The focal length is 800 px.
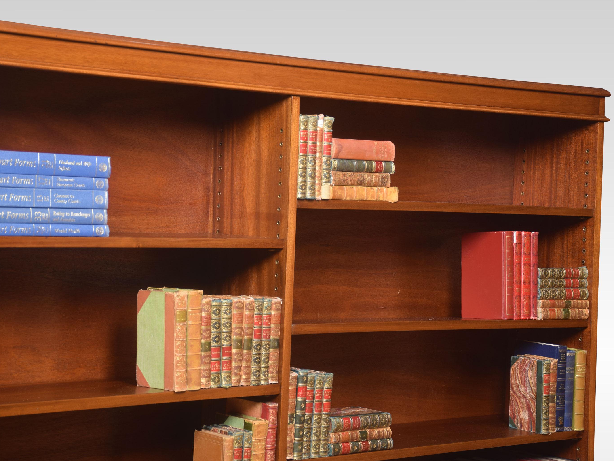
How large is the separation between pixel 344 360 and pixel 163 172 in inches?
38.6

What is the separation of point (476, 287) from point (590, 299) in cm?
44

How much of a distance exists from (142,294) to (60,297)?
33 centimetres

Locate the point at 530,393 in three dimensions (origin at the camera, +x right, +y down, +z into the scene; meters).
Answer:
(0.82, 0.60, 2.96)

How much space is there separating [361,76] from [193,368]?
1.04 m

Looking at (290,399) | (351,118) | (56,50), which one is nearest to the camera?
(56,50)

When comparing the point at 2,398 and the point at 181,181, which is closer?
the point at 2,398

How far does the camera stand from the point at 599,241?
3009 millimetres

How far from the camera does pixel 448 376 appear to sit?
3.24 meters

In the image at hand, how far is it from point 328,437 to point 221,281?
0.64 metres

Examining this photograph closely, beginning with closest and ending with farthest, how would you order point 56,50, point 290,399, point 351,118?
point 56,50 < point 290,399 < point 351,118

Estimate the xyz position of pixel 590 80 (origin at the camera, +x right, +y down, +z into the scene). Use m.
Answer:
(1.48, -0.78, 4.19)

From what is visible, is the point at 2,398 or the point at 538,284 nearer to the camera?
the point at 2,398

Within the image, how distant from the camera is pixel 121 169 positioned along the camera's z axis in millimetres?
2613

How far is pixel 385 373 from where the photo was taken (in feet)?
10.2

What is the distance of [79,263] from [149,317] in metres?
0.37

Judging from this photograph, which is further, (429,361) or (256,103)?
(429,361)

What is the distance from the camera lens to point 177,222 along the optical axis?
2717mm

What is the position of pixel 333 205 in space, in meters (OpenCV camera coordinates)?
(0.08, -0.08, 2.53)

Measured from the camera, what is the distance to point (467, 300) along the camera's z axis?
9.89ft

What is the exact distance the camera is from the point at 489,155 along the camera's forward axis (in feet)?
10.8

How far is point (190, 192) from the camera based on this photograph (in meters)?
2.74

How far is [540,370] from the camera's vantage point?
2926 millimetres
